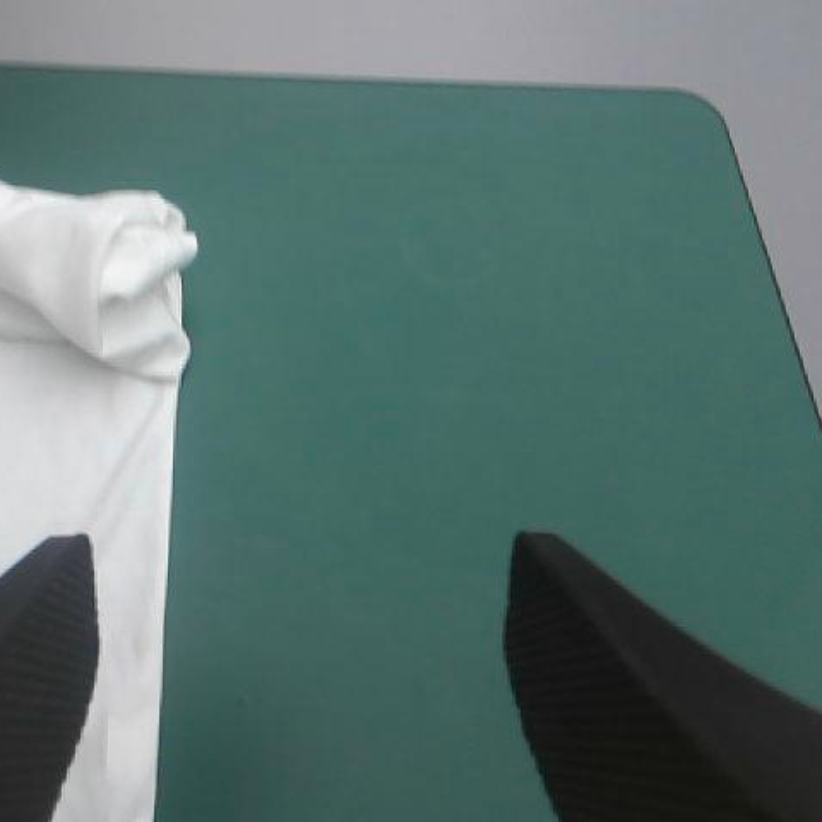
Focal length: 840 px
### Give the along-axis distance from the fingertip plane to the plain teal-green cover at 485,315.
379 millimeters

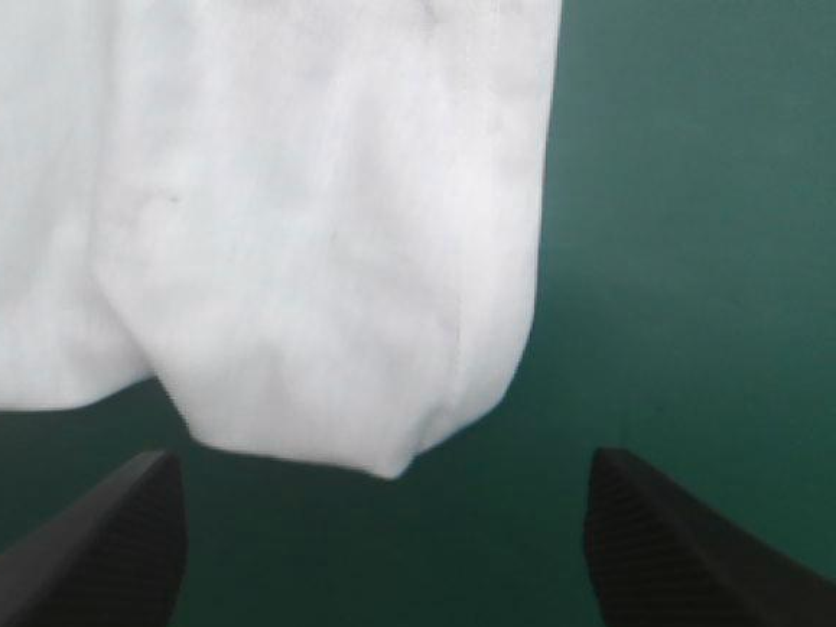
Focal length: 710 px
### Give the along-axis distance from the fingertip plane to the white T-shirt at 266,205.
67 millimeters

